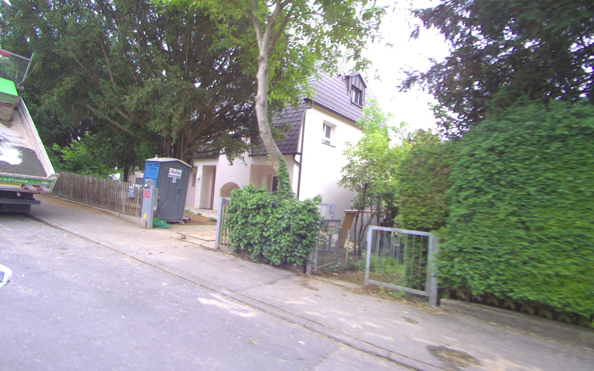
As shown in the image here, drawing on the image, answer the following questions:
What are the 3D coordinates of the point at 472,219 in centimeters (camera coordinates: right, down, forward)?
(252, 36, 442)

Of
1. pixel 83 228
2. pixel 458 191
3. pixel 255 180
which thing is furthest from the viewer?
pixel 255 180

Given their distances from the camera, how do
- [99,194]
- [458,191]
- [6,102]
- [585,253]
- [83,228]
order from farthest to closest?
[99,194] → [6,102] → [83,228] → [458,191] → [585,253]

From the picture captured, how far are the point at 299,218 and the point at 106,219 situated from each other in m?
6.56

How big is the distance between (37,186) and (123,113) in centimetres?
604

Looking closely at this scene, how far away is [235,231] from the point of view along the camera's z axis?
6.74 metres

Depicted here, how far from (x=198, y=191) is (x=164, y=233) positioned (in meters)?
12.3

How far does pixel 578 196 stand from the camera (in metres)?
3.79

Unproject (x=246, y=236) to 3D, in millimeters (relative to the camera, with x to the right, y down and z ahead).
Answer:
(-1092, 876, 6425)

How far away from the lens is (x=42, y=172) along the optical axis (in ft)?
26.1

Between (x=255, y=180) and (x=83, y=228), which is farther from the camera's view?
(x=255, y=180)

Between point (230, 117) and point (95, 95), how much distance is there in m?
4.59

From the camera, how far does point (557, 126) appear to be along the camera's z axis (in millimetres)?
3856

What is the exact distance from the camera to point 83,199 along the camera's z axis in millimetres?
10793

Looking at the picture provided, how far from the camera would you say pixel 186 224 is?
1088cm

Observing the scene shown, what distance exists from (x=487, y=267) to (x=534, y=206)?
974mm

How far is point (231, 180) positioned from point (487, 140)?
49.5 feet

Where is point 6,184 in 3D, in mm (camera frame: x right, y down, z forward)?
(-6636, -215, 6941)

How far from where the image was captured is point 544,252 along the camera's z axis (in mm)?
3915

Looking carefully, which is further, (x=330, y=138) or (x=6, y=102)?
(x=330, y=138)

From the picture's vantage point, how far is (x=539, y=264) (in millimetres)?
3923

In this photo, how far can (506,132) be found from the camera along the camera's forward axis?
14.2ft

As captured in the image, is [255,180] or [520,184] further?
[255,180]
